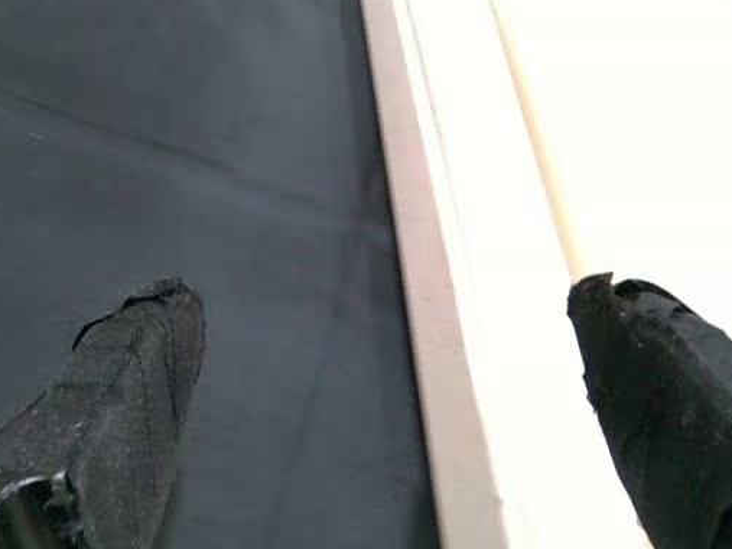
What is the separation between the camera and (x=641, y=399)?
0.082 m

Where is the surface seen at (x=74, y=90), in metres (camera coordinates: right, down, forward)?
(-0.105, -0.066, 0.200)

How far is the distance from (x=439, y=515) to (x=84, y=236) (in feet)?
0.438

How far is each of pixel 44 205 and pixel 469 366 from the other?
0.138m

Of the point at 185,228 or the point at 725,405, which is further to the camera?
the point at 185,228

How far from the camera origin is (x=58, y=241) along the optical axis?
0.170 meters

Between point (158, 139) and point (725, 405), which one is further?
point (158, 139)

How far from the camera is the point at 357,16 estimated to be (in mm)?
264

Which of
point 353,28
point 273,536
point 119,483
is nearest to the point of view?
point 119,483

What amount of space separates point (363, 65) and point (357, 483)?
0.172m

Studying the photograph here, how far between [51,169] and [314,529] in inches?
5.40

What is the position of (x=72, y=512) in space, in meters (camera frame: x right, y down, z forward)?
(-0.031, 0.025, 0.060)

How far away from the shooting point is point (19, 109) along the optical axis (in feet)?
0.622

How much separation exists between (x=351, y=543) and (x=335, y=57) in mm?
190

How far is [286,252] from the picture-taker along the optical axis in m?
0.195

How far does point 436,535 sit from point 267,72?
0.179m

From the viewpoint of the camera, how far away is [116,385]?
69 millimetres

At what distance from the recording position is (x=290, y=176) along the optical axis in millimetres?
211

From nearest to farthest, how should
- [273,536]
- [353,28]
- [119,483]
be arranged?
[119,483], [273,536], [353,28]

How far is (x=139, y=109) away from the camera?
0.204 metres

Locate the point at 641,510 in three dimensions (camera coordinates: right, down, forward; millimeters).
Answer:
(38, 33, 84)

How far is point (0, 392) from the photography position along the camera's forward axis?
14.5 centimetres

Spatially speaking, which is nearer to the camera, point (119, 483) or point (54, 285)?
point (119, 483)
